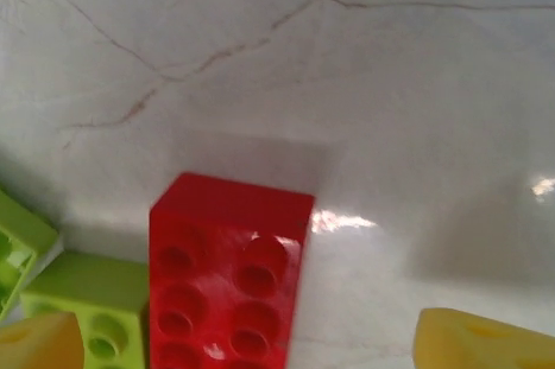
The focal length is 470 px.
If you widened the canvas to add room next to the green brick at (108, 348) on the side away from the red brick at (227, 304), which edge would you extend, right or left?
left
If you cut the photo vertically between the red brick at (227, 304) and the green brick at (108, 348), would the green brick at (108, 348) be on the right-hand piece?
no
